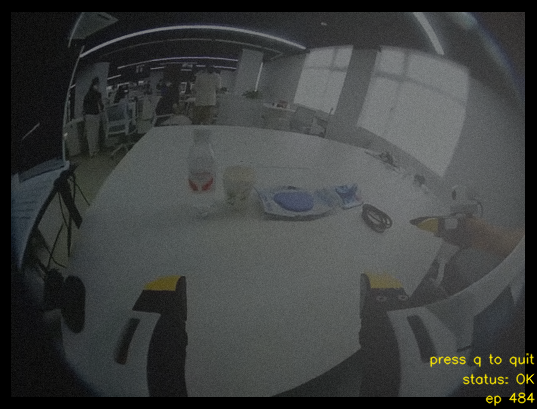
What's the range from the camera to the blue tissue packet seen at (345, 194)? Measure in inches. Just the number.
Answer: 20.1
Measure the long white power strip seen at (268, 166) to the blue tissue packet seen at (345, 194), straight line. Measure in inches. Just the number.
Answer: 11.2
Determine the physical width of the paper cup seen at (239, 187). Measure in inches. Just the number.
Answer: 2.4
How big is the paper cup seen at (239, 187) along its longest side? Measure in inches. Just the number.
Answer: 4.0
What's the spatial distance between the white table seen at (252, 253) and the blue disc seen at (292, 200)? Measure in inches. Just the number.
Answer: 7.2
